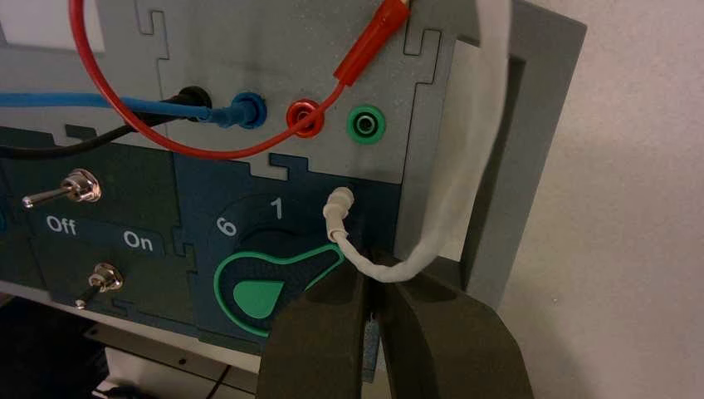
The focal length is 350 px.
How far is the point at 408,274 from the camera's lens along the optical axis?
105 millimetres

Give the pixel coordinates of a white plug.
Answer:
[337,204]

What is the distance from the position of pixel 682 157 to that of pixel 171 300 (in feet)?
0.916

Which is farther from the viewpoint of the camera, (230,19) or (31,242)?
(31,242)

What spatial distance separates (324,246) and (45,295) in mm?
193

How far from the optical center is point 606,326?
0.760 ft

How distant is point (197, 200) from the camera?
0.513ft

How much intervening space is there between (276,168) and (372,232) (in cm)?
4.6

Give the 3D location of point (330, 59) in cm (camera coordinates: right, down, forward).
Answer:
(-0.6, -4.8, 12.0)

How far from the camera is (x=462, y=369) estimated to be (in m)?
0.069

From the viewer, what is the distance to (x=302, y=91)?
0.127 meters

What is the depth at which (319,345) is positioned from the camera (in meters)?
0.071

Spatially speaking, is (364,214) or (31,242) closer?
(364,214)

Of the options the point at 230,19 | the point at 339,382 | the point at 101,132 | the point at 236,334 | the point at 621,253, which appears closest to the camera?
the point at 339,382

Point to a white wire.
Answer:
(431, 242)

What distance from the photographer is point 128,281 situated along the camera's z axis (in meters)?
0.188

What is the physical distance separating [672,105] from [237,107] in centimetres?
20.9

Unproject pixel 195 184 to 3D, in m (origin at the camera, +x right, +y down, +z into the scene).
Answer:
(-0.066, -0.007, 0.154)

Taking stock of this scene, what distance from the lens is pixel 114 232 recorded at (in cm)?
17.6
